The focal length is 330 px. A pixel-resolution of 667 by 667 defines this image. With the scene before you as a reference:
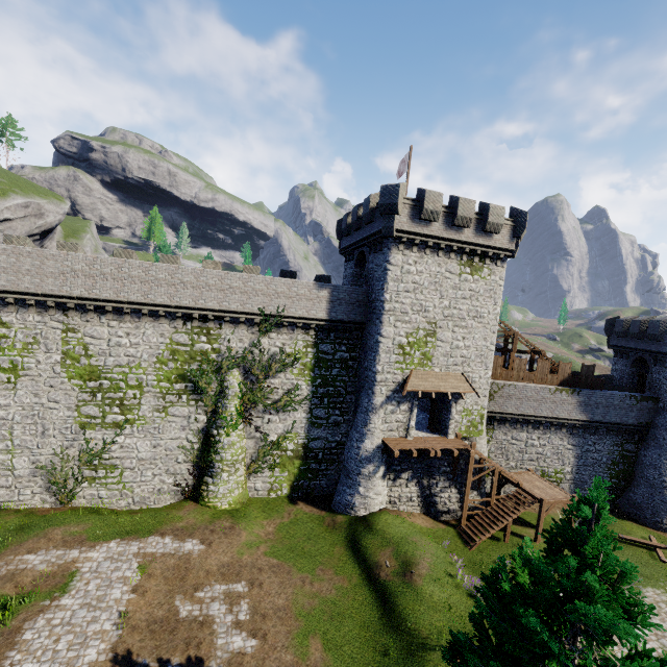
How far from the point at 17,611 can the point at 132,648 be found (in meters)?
5.50

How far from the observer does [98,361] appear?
21078mm

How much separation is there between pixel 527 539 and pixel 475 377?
59.4 ft

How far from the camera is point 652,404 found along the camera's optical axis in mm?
28547

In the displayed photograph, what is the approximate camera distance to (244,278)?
2248cm

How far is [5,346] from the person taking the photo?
19.7m

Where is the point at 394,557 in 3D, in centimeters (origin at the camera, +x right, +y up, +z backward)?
(358, -1314, -1961)

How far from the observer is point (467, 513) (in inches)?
950

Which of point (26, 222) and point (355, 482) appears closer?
point (355, 482)

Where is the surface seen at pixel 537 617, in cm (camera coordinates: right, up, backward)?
(425, -592, -695)

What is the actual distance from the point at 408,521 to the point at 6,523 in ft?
79.4

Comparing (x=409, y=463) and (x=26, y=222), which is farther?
(x=26, y=222)

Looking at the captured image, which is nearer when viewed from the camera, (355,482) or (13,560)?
(13,560)

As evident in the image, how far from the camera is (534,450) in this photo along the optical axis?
29.2 m

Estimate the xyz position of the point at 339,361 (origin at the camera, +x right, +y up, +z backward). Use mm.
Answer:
(437, -2107, -25438)

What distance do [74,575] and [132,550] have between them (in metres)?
2.55

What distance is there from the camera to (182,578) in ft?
56.6

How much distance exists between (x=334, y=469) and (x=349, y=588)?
8599 millimetres

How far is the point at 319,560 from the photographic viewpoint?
795 inches

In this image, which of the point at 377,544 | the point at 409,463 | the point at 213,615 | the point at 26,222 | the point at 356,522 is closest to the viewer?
the point at 213,615

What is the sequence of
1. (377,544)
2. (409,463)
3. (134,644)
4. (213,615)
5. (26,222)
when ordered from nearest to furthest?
1. (134,644)
2. (213,615)
3. (377,544)
4. (409,463)
5. (26,222)

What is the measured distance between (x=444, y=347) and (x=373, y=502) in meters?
12.1

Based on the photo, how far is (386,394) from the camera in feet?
77.0
